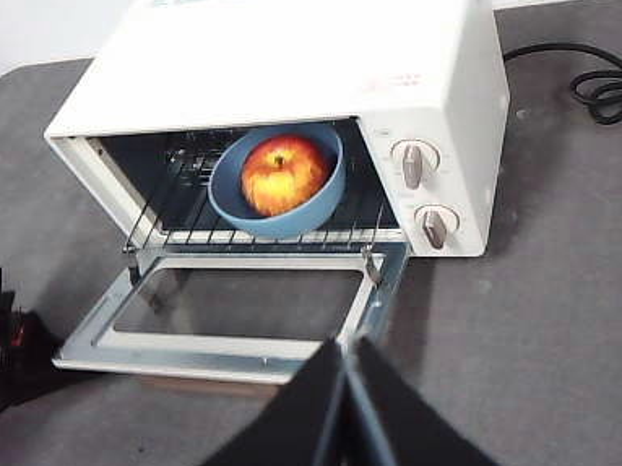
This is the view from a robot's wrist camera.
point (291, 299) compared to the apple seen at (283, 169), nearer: the apple seen at (283, 169)
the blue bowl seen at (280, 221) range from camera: 58.5 cm
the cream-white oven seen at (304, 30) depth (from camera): 61.2 cm
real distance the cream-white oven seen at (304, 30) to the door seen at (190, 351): 28.6 cm
